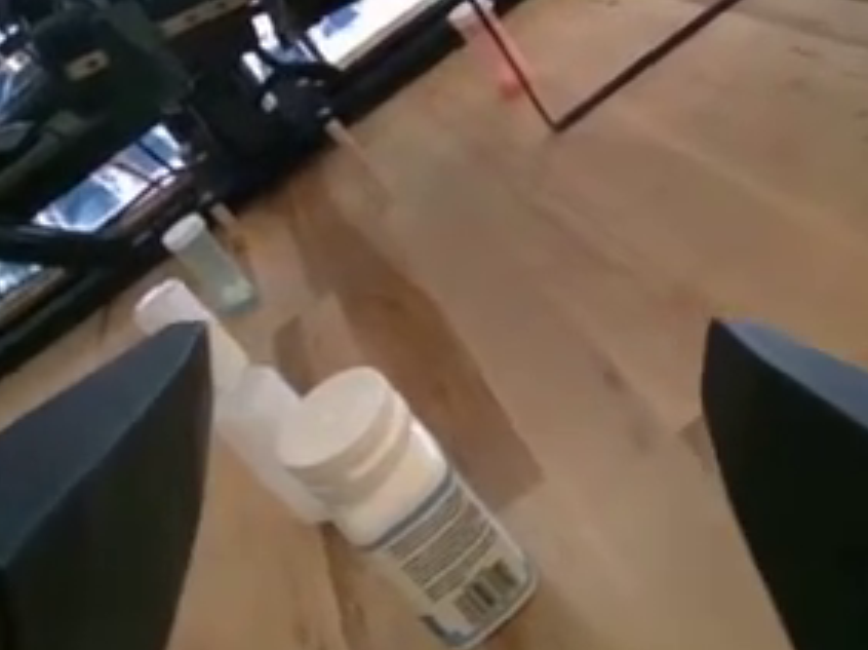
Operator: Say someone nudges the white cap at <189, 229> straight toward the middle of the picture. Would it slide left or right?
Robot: Right
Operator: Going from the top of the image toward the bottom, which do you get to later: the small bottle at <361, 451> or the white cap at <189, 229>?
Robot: The small bottle
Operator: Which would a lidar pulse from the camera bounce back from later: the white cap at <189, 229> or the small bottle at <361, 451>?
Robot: The white cap
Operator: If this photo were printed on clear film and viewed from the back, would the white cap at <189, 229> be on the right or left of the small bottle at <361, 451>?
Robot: Right
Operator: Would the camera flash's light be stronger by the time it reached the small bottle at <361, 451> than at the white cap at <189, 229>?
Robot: Yes
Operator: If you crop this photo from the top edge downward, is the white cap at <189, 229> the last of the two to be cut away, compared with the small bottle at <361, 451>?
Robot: No
